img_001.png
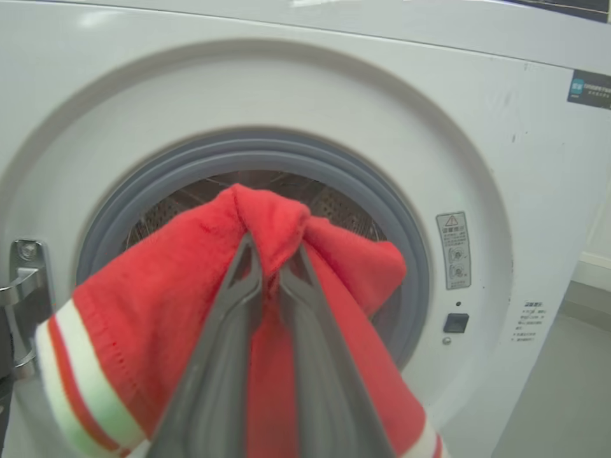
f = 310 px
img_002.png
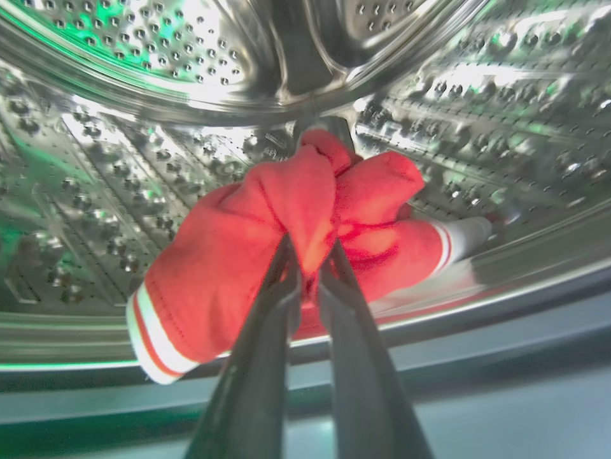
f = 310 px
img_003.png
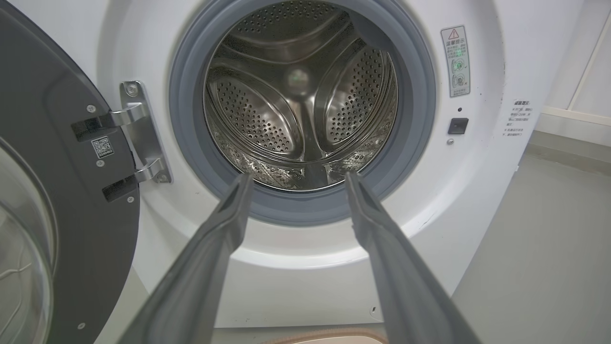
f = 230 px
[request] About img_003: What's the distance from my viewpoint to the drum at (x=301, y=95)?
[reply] It's 66.8 centimetres away.
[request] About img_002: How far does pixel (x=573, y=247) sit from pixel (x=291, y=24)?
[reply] ~31.6 centimetres
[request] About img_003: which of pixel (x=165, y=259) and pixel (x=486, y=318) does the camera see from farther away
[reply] Pixel (x=486, y=318) sits farther back.
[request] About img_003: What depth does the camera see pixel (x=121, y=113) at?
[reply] About 26.0 centimetres from the camera.
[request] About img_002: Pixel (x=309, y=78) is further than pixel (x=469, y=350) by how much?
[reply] 23.0 centimetres farther.
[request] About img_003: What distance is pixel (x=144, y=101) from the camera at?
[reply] 28.5 centimetres or so.
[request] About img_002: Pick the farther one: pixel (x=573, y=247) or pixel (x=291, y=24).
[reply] The more distant is pixel (x=291, y=24).
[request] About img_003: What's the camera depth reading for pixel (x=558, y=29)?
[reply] Close to 23.7 centimetres.
